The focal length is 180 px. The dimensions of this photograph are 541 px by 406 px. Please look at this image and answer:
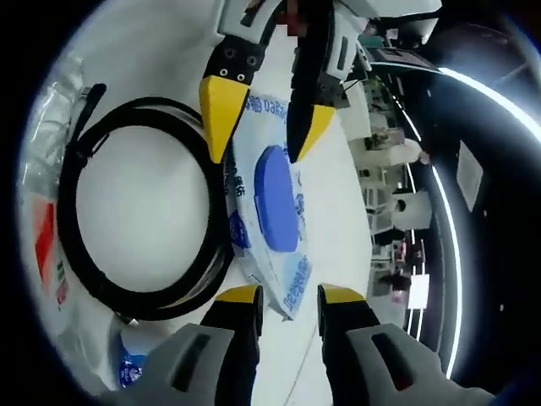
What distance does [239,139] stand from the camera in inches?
4.53

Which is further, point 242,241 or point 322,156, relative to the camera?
point 322,156

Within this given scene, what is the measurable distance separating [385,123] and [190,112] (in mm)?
2768

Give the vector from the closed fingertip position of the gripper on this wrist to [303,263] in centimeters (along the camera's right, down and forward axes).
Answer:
(0.9, 1.4, 8.3)

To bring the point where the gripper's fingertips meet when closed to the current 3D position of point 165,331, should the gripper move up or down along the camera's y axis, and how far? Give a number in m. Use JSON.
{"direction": "down", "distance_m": 0.030}

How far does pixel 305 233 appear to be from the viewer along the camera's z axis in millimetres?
233

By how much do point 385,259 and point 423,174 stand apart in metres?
2.687

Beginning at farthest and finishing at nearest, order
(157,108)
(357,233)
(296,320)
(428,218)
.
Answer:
(428,218)
(357,233)
(296,320)
(157,108)

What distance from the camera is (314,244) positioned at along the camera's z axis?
10.92 inches

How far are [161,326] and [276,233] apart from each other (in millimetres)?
121

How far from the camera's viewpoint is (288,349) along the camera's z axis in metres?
0.195

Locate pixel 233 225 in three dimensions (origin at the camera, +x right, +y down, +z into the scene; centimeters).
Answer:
(-3.7, 1.3, 11.9)

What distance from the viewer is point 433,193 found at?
3.533m

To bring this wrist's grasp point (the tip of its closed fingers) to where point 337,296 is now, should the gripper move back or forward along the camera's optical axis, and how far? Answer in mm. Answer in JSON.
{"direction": "back", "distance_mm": 40}

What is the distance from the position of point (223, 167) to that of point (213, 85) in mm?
68

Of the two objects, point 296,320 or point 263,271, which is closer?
point 263,271

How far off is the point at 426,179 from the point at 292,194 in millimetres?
5195

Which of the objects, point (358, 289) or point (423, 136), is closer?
point (358, 289)

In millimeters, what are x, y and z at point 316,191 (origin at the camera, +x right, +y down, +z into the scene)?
(49, -25, 296)

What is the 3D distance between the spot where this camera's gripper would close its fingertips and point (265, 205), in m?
0.063

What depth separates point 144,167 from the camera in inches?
3.29

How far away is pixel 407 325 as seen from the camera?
10.320ft

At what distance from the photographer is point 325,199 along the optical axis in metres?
0.326

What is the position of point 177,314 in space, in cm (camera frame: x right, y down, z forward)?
(-6.9, 6.7, 8.1)

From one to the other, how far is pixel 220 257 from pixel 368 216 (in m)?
3.129

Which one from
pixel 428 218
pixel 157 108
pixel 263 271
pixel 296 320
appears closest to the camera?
pixel 157 108

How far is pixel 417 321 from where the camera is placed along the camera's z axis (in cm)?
302.1
